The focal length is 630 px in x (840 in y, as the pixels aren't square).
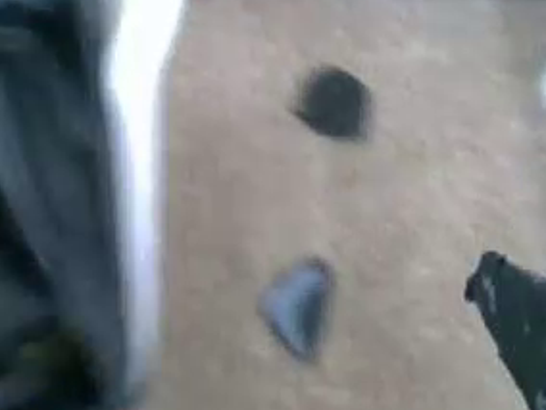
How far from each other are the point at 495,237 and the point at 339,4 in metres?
0.22

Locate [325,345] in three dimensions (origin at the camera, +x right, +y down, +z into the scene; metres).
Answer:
(0.037, 0.079, 0.480)

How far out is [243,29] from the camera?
0.62m

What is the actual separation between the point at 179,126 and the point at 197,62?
0.198 ft

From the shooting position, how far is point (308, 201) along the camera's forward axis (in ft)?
1.76

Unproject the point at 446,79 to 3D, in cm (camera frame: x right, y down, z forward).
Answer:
(14.5, -8.0, 59.1)

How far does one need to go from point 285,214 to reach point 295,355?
9.5 centimetres

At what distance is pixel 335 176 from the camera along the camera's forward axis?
54.8cm

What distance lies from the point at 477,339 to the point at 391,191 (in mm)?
110

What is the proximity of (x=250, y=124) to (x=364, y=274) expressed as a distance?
0.467ft

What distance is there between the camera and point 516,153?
0.55 m

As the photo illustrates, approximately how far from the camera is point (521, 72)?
1.929 ft

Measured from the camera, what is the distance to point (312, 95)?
58.1 cm

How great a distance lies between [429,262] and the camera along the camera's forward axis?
51.7 centimetres

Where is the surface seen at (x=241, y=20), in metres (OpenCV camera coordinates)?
(-0.034, -0.134, 0.623)

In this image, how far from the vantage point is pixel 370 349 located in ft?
1.58

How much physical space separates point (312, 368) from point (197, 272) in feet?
0.34

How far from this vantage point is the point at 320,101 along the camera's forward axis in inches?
22.78
